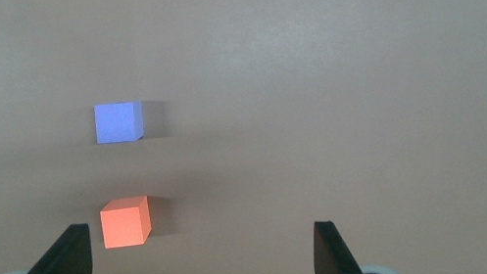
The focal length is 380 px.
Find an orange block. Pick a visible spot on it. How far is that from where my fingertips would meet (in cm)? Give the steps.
Where the fingertips would meet: pixel (202, 229), depth ≈ 16.4 cm
Orange block: pixel (125, 222), depth ≈ 59.2 cm
Forward = object depth - fingertip depth = 59.2 - 16.4 = 42.8 cm
Right of the fingertips ≈ -14.9 cm
Down from the fingertips ≈ 14.6 cm
Straight-line distance = √(forward² + right² + down²) = √(42.8² + (-14.9)² + 14.6²) = 47.6 cm
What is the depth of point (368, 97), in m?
0.64
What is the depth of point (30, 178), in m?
0.65
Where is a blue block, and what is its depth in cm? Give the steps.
Pixel: (118, 119)
Edges: (117, 103), (120, 141)
Size in pixels = √((120 - 117)² + (141 - 103)²) = 38 px
Actual size ≈ 5.9 cm
Depth = focal length · actual size / size in pixels = 380 · 5.9 / 38 = 59.0 cm
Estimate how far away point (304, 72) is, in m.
0.64
